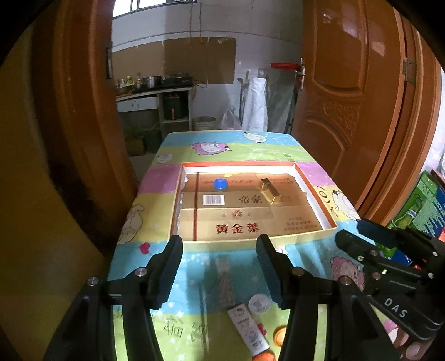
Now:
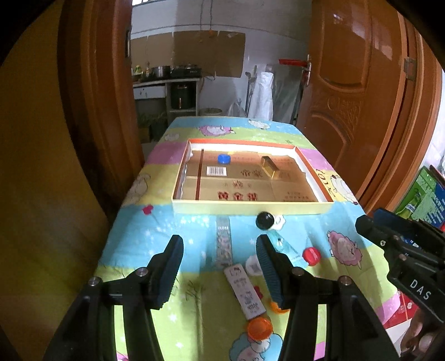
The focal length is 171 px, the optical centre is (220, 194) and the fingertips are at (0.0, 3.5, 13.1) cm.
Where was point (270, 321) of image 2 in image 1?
[273, 354]
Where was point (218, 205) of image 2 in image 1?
[218, 243]
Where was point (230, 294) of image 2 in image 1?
[235, 334]
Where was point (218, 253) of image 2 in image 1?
[221, 296]
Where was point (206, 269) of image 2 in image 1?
[209, 310]
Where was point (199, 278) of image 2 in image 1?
[203, 320]
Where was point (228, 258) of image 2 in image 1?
[230, 301]
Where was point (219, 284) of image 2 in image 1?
[223, 325]
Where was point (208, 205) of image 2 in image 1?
[206, 245]
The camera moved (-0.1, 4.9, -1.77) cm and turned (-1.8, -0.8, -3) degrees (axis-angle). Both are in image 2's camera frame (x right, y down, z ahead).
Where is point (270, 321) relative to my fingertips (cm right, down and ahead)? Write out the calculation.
Match in image 1: (273, 354)
Lens distortion: too large to triangulate
Depth ≈ 15.8 cm
Right of the camera ≈ 6.0 cm
Down from the camera ≈ 15.4 cm
Offset = (right, down, depth) - fingertips = (6.0, 15.4, 15.8) - (0.0, 3.5, 13.1) = (6.0, 11.9, 2.7) cm
Between the fingers? no
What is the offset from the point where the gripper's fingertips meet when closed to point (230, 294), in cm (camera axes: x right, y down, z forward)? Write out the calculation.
Match in image 1: (235, 334)
Lens distortion: too large to triangulate
Depth ≈ 18.9 cm
Right of the camera ≈ 1.3 cm
Down from the camera ≈ 12.6 cm
Offset = (right, down, depth) - fingertips = (1.3, 12.6, 18.9) - (0.0, 3.5, 13.1) = (1.3, 9.1, 5.8) cm
Between the fingers? no
